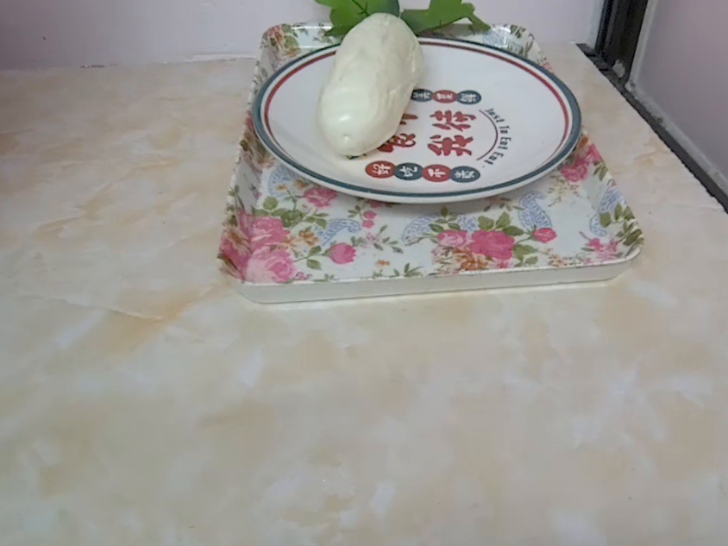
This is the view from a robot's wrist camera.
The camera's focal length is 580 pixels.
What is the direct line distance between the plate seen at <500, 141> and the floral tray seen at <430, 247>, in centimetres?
Close to 10.5 centimeters.

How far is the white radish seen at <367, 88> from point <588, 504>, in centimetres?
About 24.3 centimeters, straight-line.

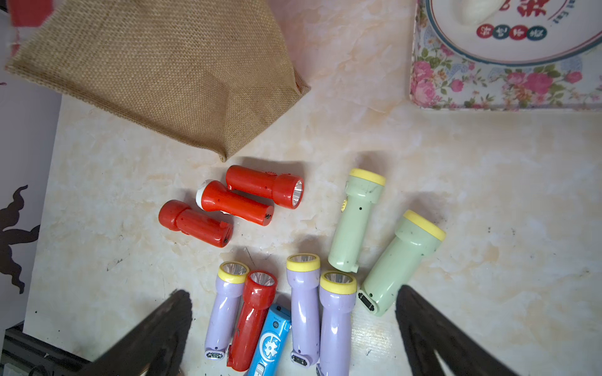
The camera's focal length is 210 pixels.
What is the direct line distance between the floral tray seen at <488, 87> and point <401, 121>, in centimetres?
Close to 10.5 centimeters.

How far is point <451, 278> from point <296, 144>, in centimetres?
About 26.4 centimeters, straight-line.

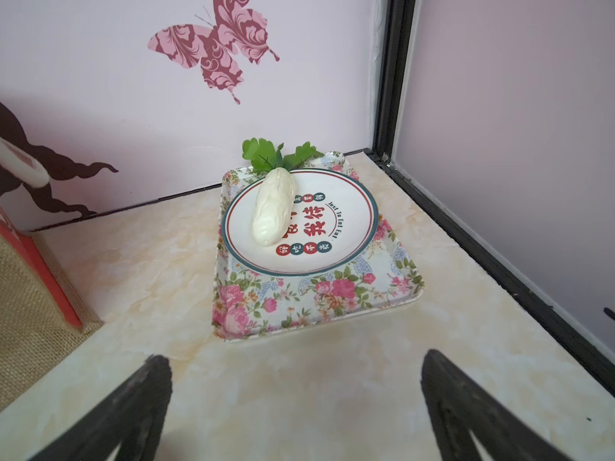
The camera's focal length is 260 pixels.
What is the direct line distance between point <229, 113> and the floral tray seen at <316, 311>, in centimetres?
Close to 36.1 centimeters.

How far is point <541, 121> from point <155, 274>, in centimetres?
About 47.1 centimeters, straight-line.

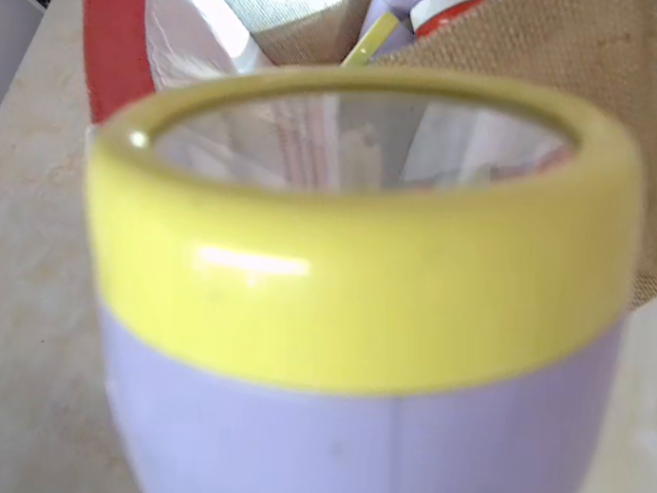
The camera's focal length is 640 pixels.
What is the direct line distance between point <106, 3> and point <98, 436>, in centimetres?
Close to 32.2 centimeters.

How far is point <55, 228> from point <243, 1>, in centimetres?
About 30.0 centimeters, straight-line.

